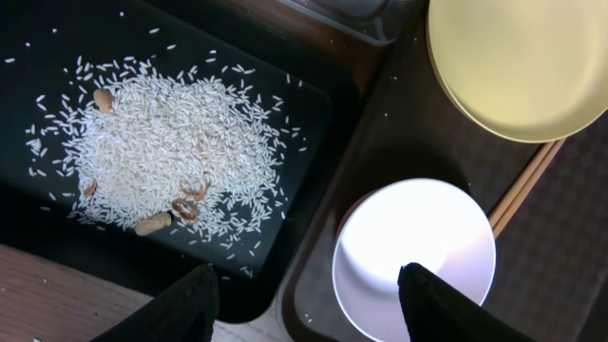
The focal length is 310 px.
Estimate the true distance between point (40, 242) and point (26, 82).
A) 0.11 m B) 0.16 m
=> A)
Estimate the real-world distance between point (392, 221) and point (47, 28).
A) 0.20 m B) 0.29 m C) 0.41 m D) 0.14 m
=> B)
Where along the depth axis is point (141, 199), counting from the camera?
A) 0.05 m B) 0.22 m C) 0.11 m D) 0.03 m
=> B)
